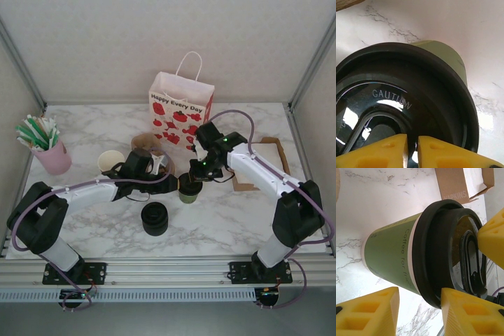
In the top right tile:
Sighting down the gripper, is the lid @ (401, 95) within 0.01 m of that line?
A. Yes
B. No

B

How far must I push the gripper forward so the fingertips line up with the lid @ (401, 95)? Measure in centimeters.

0.6 cm

